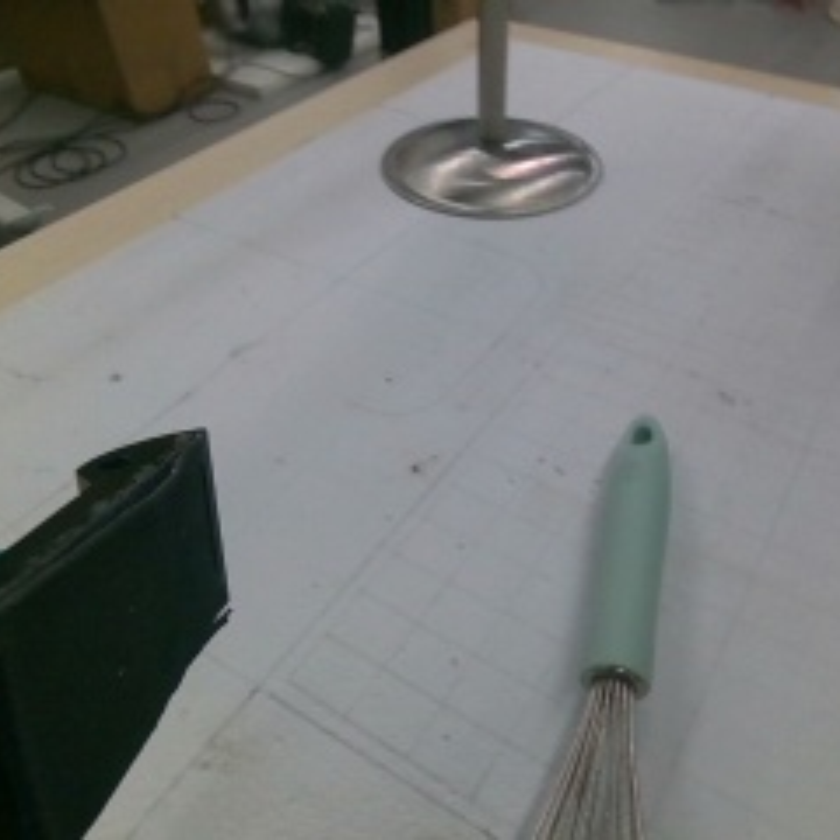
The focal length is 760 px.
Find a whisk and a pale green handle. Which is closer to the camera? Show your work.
Whisk: at (617, 659), depth ≈ 22.9 cm
Pale green handle: at (638, 481), depth ≈ 29.4 cm
Depths: 22.9 < 29.4
Closer: whisk
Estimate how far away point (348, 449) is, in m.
0.325
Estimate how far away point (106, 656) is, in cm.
6.3
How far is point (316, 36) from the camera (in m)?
2.266
